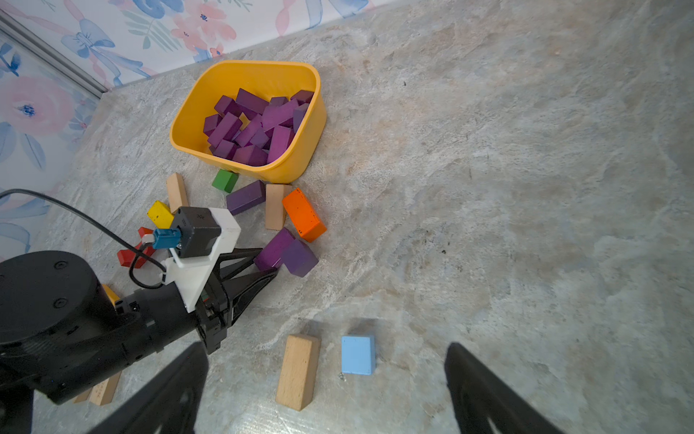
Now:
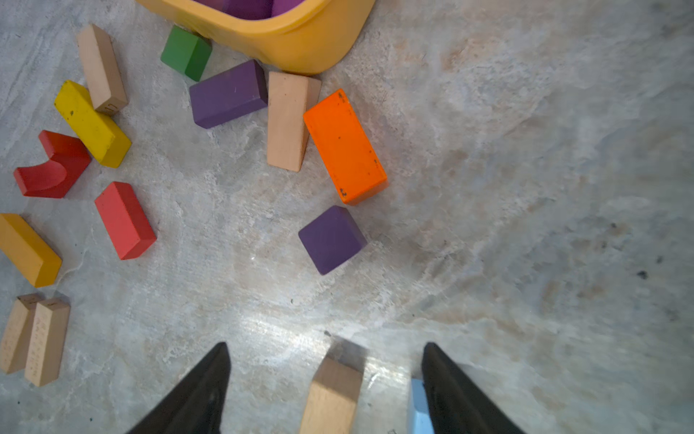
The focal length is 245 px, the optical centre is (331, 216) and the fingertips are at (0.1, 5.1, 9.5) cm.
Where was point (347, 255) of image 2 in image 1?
[308, 268]
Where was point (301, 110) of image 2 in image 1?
[281, 199]
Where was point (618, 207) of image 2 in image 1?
[427, 223]
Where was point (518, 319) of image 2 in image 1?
[395, 286]
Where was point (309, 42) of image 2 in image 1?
[283, 171]
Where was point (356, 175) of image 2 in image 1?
[306, 223]
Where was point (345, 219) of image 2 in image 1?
[305, 248]
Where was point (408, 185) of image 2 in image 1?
[336, 228]
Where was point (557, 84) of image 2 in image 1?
[393, 175]
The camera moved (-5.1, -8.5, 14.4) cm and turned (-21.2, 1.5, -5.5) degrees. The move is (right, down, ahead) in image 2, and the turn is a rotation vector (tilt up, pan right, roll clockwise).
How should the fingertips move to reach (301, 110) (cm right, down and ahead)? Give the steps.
Match in image 1: (281, 199)
Lens distortion: small
Corrected for the turn = (281, 199) rotated by (21.2, -1.5, 5.5) degrees = (275, 95)
Parallax in x = 275 - 301 = -26 px
Pixels from centre = 275 - 331 = -56 px
Depth = (focal length × move right - pixels from centre × move ahead) / parallax = (245 × (-5.1) - (-56) × 14.4) / (-26) = (-1249.5 - (-806.4)) / (-26) = -443.1 / (-26) = 17.0 cm
Right of the camera ≈ -2.1 cm
Down from the camera ≈ -6.9 cm
Offset = (right, down, depth) - fingertips = (-2.1, -6.9, 17.0) - (0.1, 5.1, 9.5) = (-2.2, -12.0, 7.5) cm
Would closing now pinch that exact spot? no
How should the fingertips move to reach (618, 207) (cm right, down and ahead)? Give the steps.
Match in image 1: (427, 223)
Lens distortion: small
Corrected for the turn = (427, 223) rotated by (21.2, -1.5, 5.5) degrees = (428, 139)
Parallax in x = 428 - 618 = -190 px
Pixels from centre = 428 - 331 = 97 px
Depth = (focal length × move right - pixels from centre × move ahead) / parallax = (245 × (-5.1) - 97 × 14.4) / (-190) = (-1249.5 - 1396.8) / (-190) = -2646.3 / (-190) = 13.9 cm
Right of the camera = (x - centre x) × depth / focal length = (618 - 331) × 13.9 / 245 = 16.3 cm
Down from the camera = (y - centre y) × depth / focal length = (207 - 216) × 13.9 / 245 = -0.5 cm
Offset = (right, down, depth) - fingertips = (16.3, -0.5, 13.9) - (0.1, 5.1, 9.5) = (16.2, -5.6, 4.4) cm
Would closing now pinch that exact spot? no
